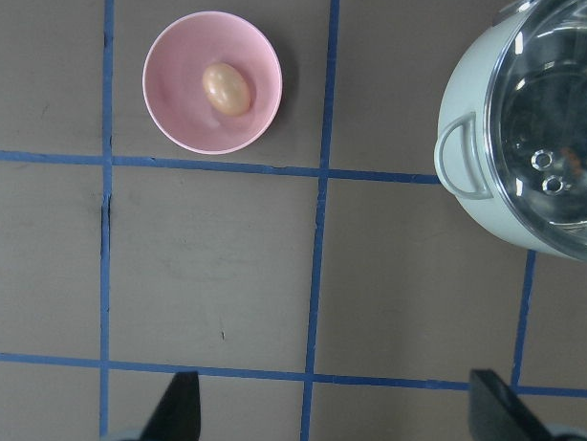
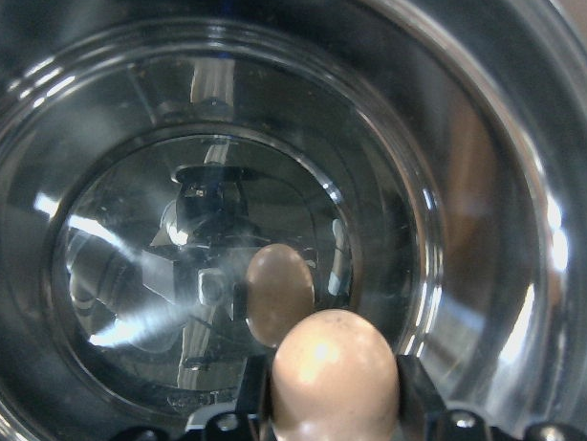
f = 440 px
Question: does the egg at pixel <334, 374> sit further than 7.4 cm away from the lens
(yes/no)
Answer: Yes.

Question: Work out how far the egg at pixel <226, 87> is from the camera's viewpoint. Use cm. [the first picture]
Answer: 46.2 cm.

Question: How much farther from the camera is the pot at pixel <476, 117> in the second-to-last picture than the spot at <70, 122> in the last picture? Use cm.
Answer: 18.8 cm.

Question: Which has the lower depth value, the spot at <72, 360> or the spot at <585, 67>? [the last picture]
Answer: The spot at <585, 67>.

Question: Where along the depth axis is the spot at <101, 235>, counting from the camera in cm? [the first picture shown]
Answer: 50.5 cm.

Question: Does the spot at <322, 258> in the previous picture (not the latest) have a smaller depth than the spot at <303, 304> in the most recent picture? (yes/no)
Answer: No.

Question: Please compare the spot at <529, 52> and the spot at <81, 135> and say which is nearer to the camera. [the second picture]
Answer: The spot at <529, 52>.

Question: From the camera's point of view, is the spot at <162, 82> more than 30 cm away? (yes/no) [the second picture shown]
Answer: No.

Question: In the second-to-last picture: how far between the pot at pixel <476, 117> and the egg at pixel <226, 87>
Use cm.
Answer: 24.9 cm.

